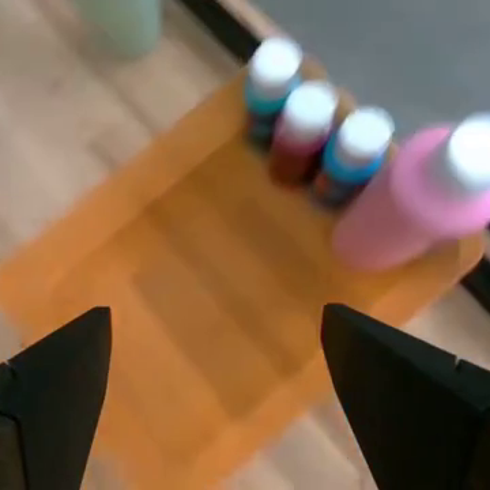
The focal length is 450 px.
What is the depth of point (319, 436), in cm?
30.2
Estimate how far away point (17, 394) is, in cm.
6.3
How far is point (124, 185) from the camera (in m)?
0.304
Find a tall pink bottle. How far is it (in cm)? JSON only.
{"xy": [436, 196], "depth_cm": 18.4}
